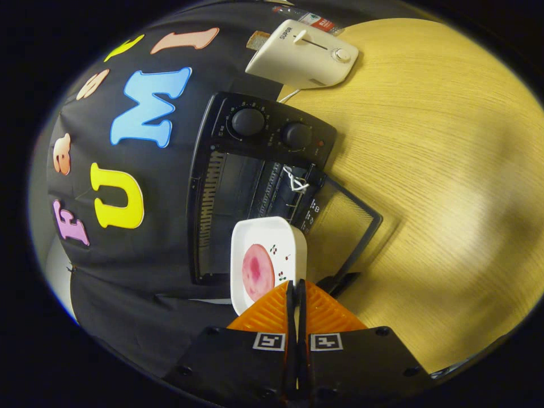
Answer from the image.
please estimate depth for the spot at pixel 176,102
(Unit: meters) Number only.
0.476
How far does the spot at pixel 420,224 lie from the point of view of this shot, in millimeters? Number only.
127
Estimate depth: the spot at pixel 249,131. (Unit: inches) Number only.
7.3
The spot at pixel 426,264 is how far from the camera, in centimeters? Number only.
11.3
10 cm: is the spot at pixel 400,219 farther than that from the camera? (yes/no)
yes
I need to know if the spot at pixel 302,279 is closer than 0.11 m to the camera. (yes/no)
no
